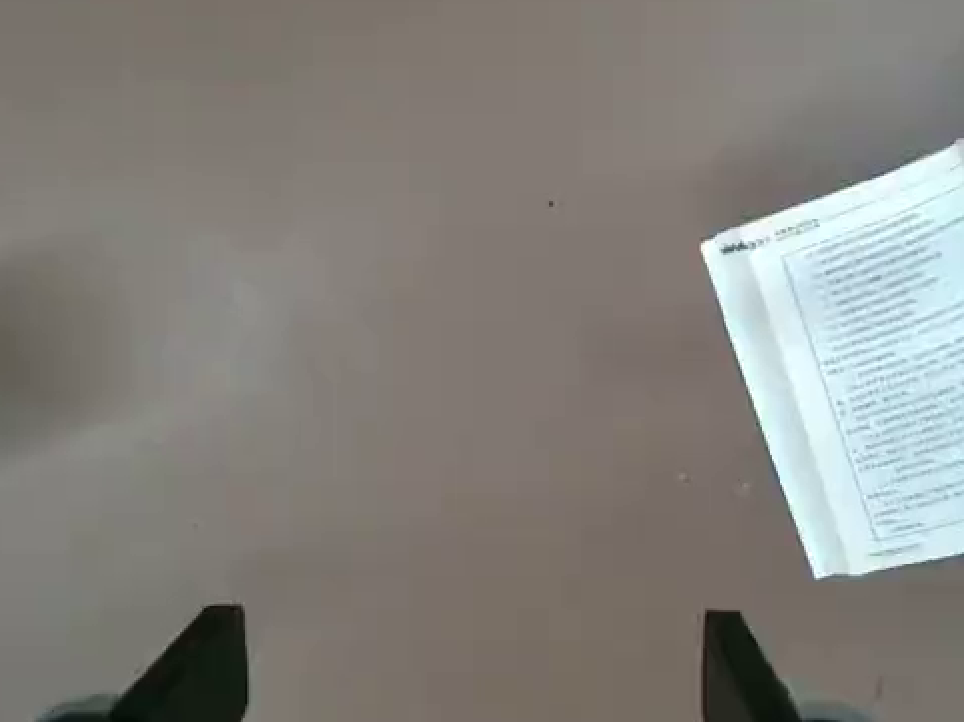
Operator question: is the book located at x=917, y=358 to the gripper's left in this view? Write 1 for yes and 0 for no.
0

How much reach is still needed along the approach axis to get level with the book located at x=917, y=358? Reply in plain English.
The fingertips would draw level with the book located at x=917, y=358 after a forward move of 0.308 m.

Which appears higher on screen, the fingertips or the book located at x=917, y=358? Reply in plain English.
In the photo, the book located at x=917, y=358 appears higher than the fingertips.

